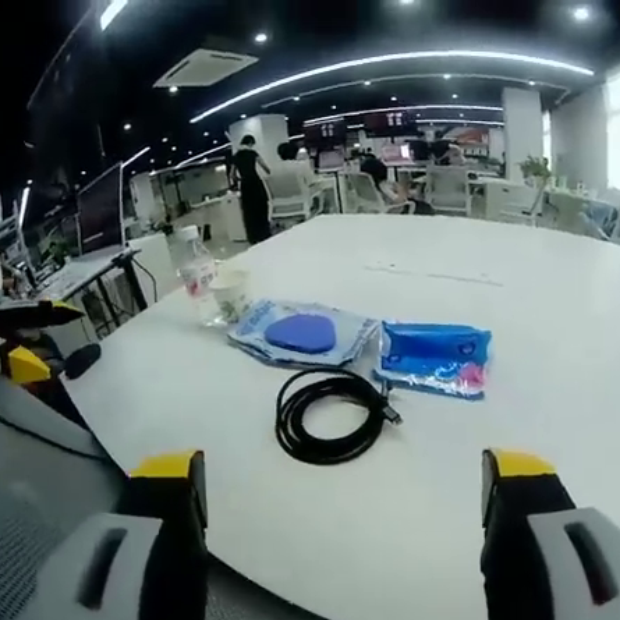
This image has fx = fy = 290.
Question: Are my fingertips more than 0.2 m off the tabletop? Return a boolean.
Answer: False

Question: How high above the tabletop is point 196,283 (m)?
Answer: 0.085 m

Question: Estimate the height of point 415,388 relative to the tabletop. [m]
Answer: 0.000 m

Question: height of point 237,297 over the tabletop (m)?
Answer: 0.057 m

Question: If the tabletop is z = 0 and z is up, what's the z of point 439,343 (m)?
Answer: 0.030 m

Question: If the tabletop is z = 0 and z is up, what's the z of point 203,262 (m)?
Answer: 0.113 m

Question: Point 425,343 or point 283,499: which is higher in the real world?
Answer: Point 425,343

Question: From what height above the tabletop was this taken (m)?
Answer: 0.229 m

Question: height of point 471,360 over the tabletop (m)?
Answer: 0.015 m

